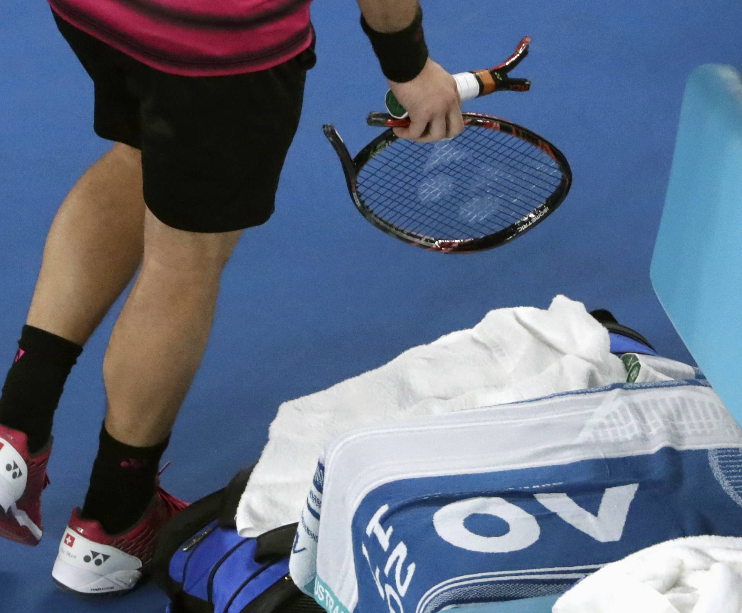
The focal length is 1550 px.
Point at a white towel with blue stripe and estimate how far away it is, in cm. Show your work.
Pixel: (429, 388)
Opposite edges: (240, 503), (596, 321)
Span in pixels = √((596 - 240)² + (503 - 321)²) = 400 px
Actual span ≈ 61.4 cm
Depth = focal length × actual span / span in pixels = 1550 × 61.4 / 400 = 237.9 cm
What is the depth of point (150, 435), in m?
2.195
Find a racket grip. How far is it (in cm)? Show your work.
Pixel: (462, 87)
Opposite edges: (387, 108), (479, 82)
Span in pixels = √((479 - 387)² + (108 - 82)²) = 96 px
Actual span ≈ 13.5 cm
Depth = focal length × actual span / span in pixels = 1550 × 13.5 / 96 = 218.0 cm
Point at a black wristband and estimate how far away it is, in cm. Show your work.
Pixel: (400, 50)
Opposite edges: (361, 15), (416, 75)
Span in pixels = √((416 - 361)² + (75 - 15)²) = 81 px
Actual span ≈ 11.1 cm
Depth = focal length × actual span / span in pixels = 1550 × 11.1 / 81 = 212.4 cm
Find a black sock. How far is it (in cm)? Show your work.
Pixel: (121, 483)
Opposite edges: (104, 529), (135, 447)
Span in pixels = √((135 - 104)² + (529 - 447)²) = 88 px
Actual span ≈ 12.6 cm
Depth = focal length × actual span / span in pixels = 1550 × 12.6 / 88 = 221.9 cm
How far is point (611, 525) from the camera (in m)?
1.807
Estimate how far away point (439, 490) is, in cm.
184.5
